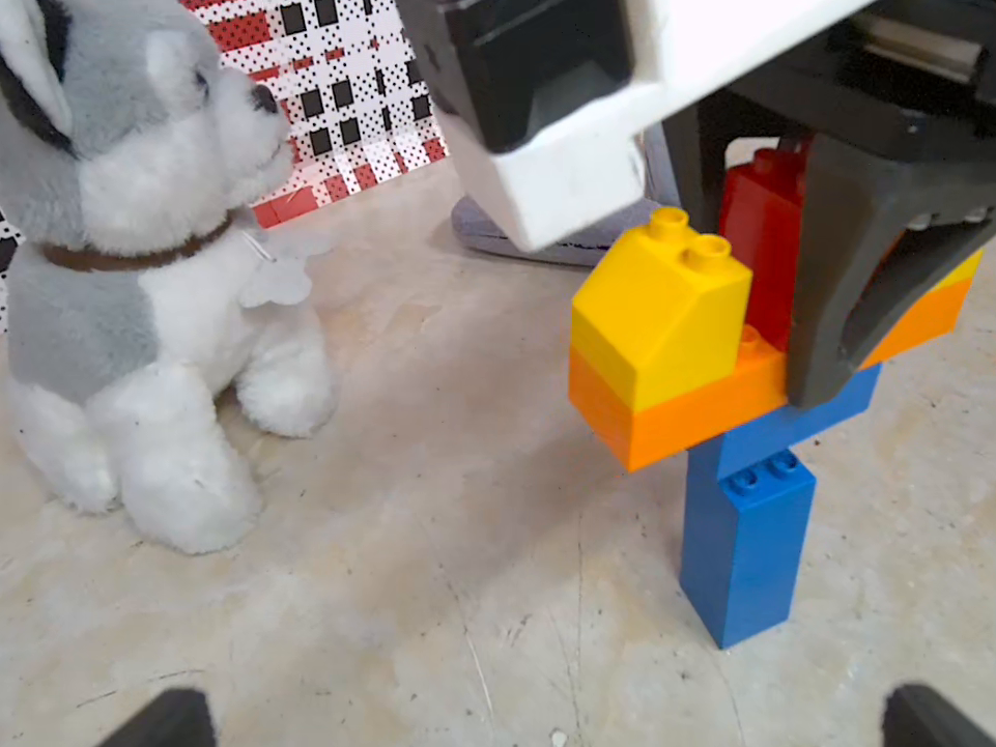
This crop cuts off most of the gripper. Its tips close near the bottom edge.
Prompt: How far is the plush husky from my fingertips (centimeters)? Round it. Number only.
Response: 26

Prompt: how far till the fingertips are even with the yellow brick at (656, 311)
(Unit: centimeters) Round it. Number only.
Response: 9

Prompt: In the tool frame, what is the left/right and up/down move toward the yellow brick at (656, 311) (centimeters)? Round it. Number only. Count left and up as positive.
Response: [-3, 2]

